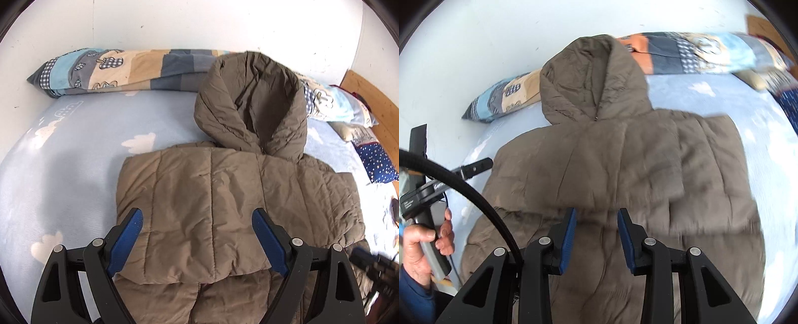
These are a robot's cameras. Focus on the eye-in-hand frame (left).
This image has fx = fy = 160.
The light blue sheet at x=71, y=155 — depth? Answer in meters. 0.278 meters
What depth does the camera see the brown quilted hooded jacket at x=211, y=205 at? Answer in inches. 6.6 inches
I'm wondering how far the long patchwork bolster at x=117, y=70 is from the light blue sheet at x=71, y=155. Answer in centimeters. 35.0 centimeters
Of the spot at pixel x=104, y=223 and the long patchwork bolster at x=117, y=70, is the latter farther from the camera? yes
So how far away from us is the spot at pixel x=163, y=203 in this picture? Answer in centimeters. 17.6 centimeters
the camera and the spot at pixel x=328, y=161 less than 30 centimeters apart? no
